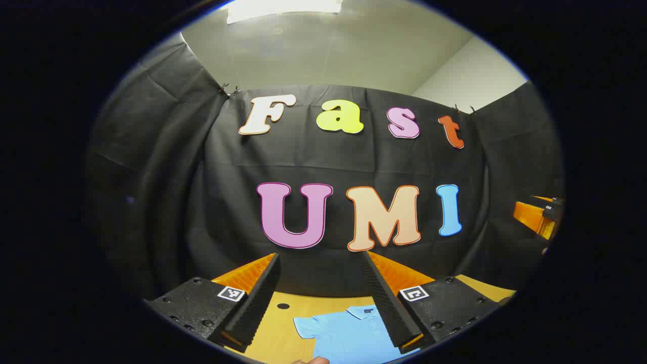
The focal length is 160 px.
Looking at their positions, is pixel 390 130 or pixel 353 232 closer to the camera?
pixel 353 232

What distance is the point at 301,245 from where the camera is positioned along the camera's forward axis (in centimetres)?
58.1

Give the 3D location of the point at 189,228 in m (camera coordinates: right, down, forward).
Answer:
(-0.650, 0.242, 0.555)

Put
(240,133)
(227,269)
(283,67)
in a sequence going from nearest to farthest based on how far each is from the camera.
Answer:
(227,269), (240,133), (283,67)

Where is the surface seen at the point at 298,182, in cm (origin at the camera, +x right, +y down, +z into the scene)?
(-9.6, -1.2, 63.5)

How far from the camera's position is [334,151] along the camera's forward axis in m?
0.691

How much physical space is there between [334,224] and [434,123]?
94.6 centimetres

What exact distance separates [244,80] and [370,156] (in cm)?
289.0

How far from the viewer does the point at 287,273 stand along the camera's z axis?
1.876 feet

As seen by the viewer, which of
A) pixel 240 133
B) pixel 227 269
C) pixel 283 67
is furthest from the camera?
pixel 283 67

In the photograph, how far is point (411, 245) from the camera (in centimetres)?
56.2

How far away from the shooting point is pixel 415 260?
1.793ft

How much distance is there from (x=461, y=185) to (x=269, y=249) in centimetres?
100.0

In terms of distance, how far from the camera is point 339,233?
1.926 ft

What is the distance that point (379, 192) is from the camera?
62.8 centimetres

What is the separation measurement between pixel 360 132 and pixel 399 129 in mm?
240

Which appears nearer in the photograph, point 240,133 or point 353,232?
point 353,232

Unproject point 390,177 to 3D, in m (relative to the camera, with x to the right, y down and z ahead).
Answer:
(0.294, -0.038, 0.656)

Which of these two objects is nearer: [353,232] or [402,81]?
[353,232]

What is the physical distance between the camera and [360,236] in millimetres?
581

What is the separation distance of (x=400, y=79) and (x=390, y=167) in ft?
8.362

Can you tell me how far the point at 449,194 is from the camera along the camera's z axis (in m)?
0.608

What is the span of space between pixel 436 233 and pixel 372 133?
0.635 meters
